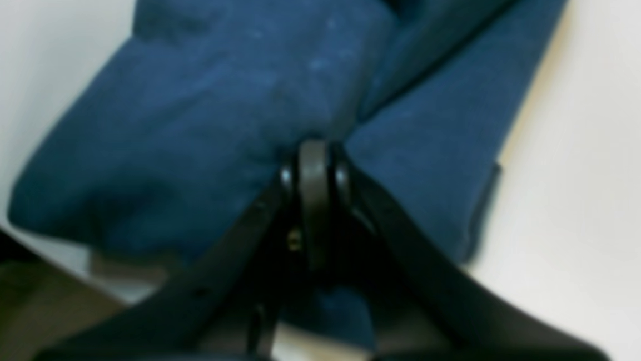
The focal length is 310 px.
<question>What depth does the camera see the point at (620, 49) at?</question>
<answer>Approximately 12.2 centimetres.</answer>
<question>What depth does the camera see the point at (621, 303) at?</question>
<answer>Approximately 12.4 centimetres.</answer>
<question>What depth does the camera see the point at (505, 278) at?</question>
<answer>Approximately 12.8 centimetres.</answer>
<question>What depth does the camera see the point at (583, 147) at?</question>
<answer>Approximately 12.5 centimetres.</answer>
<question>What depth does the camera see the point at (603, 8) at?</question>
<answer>Approximately 12.3 centimetres.</answer>
